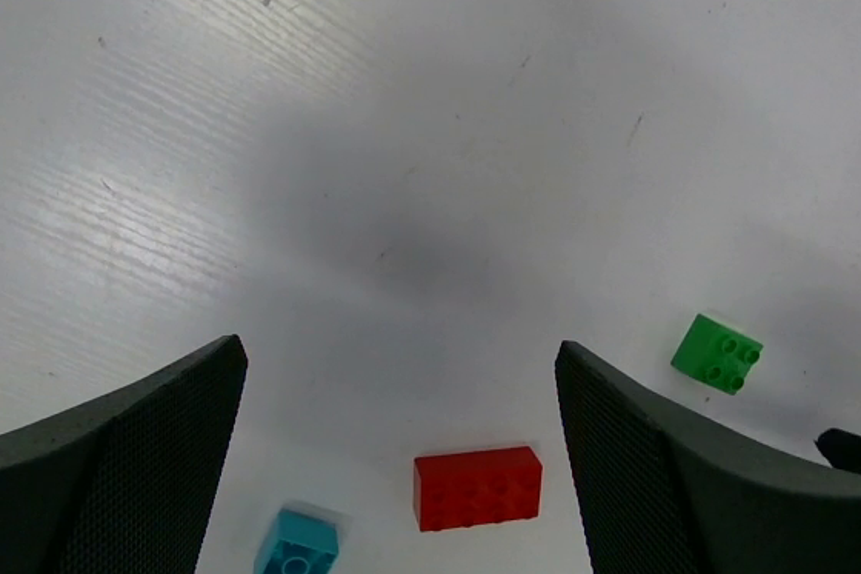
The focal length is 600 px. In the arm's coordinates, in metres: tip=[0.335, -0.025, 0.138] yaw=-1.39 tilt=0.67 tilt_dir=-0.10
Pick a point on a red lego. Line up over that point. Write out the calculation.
Red lego: pixel (466, 488)
Where the gripper would land: (349, 248)
Offset right in the picture ≈ 0.055 m
Offset up in the picture ≈ -0.120 m
Picture right, in the arm's axes = (cos(yaw), sin(yaw)) = (cos(-1.39), sin(-1.39)) = (0.180, -0.984)
Picture up, in the arm's axes = (-sin(yaw), cos(yaw)) = (0.984, 0.180)
Move = offset right × picture right + offset up × picture up = 0.055 × (0.180, -0.984) + (-0.120) × (0.984, 0.180) = (-0.108, -0.076) m
Goal = tip + move = (0.335, -0.025) + (-0.108, -0.076) = (0.227, -0.101) m
Length of the move = √((-0.108)² + (-0.076)²) = 0.132 m
Lined up before moving (within 0.02 m)? 0.132 ≥ 0.02, so no
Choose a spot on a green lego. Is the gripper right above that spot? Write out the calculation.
Green lego: pixel (717, 356)
Where the gripper would land: (349, 248)
Offset right in the picture ≈ 0.188 m
Offset up in the picture ≈ -0.059 m
Picture right, in the arm's axes = (cos(yaw), sin(yaw)) = (cos(-1.39), sin(-1.39)) = (0.180, -0.984)
Picture up, in the arm's axes = (-sin(yaw), cos(yaw)) = (0.984, 0.180)
Move = offset right × picture right + offset up × picture up = 0.188 × (0.180, -0.984) + (-0.059) × (0.984, 0.180) = (-0.024, -0.196) m
Goal = tip + move = (0.335, -0.025) + (-0.024, -0.196) = (0.311, -0.221) m
Length of the move = √((-0.024)² + (-0.196)²) = 0.197 m
Lined up (within 0.02 m)? 0.197 ≥ 0.02, so no
